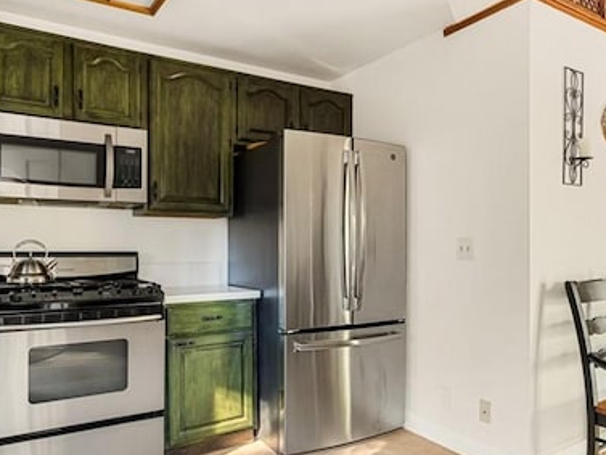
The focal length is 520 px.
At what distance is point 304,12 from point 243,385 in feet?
7.06

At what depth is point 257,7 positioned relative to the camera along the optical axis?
283 cm

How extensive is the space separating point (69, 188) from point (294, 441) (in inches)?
73.2

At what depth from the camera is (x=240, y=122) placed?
3.45 m

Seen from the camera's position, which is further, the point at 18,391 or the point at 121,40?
the point at 121,40

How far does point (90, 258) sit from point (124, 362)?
2.62ft

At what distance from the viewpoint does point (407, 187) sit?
328 cm

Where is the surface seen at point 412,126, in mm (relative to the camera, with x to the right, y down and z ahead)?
(700, -643, 3269)

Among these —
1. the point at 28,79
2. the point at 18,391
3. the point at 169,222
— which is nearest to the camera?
the point at 18,391

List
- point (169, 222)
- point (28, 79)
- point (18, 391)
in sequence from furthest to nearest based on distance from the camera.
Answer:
point (169, 222), point (28, 79), point (18, 391)

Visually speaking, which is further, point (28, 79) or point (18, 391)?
point (28, 79)

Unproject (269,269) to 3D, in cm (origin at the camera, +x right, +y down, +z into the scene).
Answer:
(-19, 25, 305)

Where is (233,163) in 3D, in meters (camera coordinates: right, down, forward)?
(-0.44, -0.42, 3.44)

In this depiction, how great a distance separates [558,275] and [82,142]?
8.74 ft

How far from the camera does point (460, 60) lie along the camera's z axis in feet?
9.53

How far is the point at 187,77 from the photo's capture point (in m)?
3.29

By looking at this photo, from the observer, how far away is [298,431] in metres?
2.89

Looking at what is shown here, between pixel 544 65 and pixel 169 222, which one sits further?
pixel 169 222

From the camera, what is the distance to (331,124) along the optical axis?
3791 mm

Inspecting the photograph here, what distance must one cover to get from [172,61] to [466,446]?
282 cm

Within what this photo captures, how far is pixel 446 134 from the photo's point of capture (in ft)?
9.84

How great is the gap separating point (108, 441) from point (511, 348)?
6.76 ft

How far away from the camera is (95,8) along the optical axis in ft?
9.47
